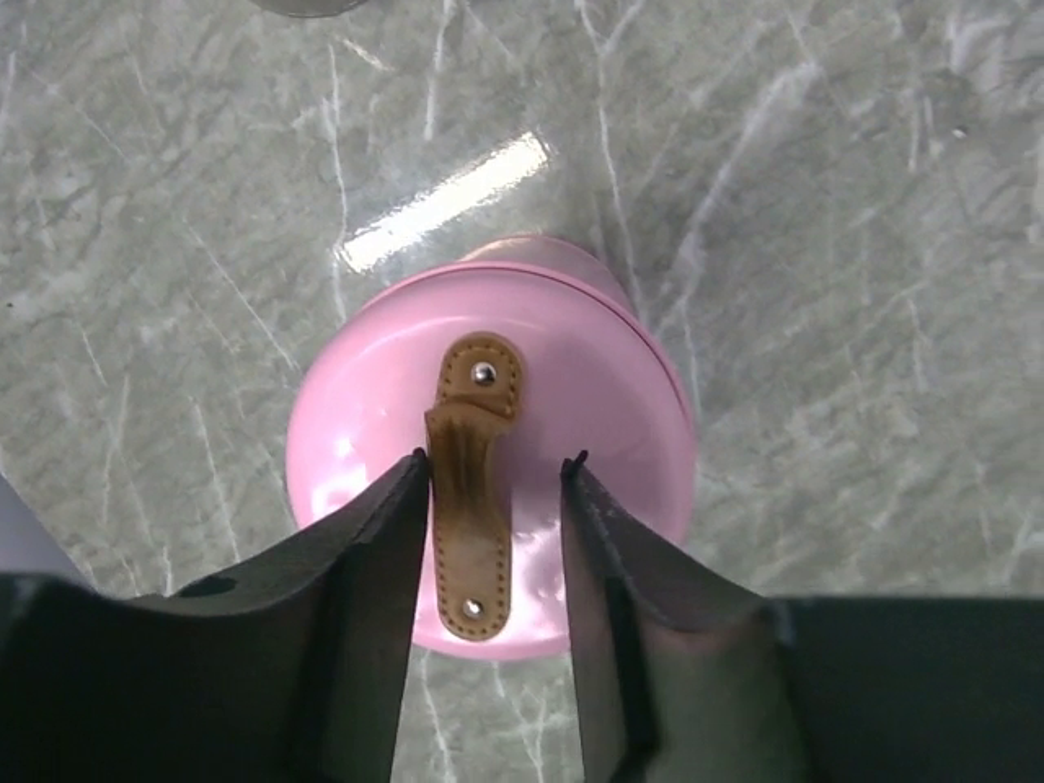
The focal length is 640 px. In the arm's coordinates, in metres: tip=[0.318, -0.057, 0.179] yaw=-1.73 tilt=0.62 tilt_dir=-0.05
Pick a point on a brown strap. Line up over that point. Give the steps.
Brown strap: pixel (475, 491)
Spot straight below the gripper: (494, 471)
Error right in the picture ≈ -0.004 m
Error up in the picture ≈ -0.004 m
Picture right, in the arm's axes = (cos(yaw), sin(yaw)) = (cos(-1.73), sin(-1.73)) = (-0.159, -0.987)
Picture up, in the arm's axes = (-sin(yaw), cos(yaw)) = (0.987, -0.159)
Move = error right × picture right + error up × picture up = -0.004 × (-0.159, -0.987) + (-0.004) × (0.987, -0.159) = (-0.003, 0.005) m
Goal = tip + move = (0.318, -0.057) + (-0.003, 0.005) = (0.315, -0.052) m
Length of the move = √((-0.003)² + 0.005²) = 0.006 m
Lined up before moving (within 0.02 m)? 0.006 < 0.02, so yes
